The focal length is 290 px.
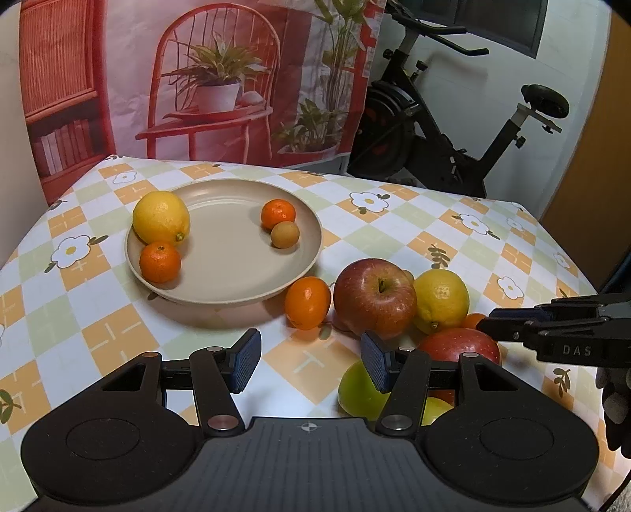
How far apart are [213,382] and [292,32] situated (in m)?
1.01

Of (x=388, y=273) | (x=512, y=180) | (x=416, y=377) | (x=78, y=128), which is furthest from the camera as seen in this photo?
(x=512, y=180)

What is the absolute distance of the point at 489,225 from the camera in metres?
0.43

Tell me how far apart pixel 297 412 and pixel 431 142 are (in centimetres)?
128.9

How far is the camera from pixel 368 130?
1.30m

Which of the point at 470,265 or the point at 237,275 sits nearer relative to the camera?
the point at 237,275

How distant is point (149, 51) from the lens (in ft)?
1.60

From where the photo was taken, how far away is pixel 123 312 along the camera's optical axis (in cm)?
21.7

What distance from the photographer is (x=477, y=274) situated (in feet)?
1.06

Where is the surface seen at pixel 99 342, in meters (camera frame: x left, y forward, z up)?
(0.172, 0.191, -0.063)

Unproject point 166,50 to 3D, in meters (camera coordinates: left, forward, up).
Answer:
(0.351, 0.516, 0.530)

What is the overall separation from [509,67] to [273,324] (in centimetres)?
151.3

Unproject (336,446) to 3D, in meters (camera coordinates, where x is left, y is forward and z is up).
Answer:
(-0.006, 0.052, -0.037)

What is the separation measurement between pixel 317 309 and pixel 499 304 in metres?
0.23

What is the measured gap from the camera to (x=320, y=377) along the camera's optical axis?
0.21 metres

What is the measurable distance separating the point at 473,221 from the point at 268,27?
2.560 ft

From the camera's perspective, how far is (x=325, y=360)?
0.22 metres

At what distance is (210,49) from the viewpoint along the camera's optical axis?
0.60 meters

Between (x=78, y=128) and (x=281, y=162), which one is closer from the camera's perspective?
(x=78, y=128)

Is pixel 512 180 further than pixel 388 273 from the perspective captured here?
Yes

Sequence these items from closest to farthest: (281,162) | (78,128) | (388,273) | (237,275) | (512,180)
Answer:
(388,273) < (237,275) < (78,128) < (281,162) < (512,180)

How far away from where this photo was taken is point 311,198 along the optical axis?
1.300 ft

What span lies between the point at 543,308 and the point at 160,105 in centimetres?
85.2
